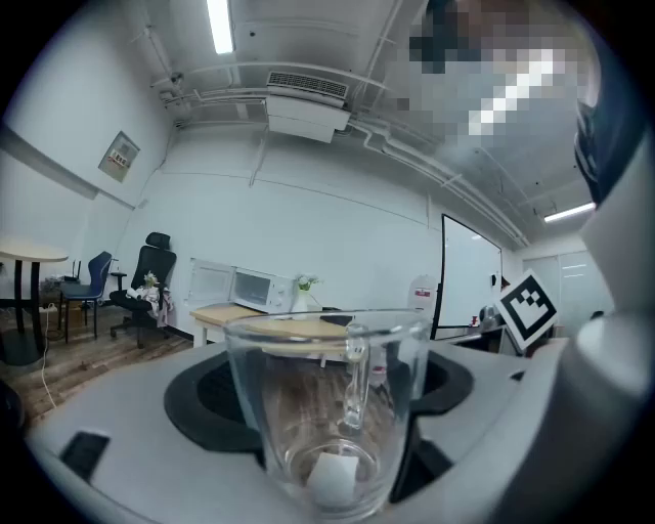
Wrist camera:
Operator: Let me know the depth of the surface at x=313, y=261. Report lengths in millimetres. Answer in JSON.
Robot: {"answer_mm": 1819}
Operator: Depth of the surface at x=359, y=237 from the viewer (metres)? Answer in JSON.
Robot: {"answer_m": 1.95}
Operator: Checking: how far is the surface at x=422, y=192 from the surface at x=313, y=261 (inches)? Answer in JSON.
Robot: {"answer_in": 85}
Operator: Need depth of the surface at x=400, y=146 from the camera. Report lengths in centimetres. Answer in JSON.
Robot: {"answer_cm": 157}
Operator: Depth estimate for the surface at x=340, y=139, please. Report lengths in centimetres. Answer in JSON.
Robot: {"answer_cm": 210}
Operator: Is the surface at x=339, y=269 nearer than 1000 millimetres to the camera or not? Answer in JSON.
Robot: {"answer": false}
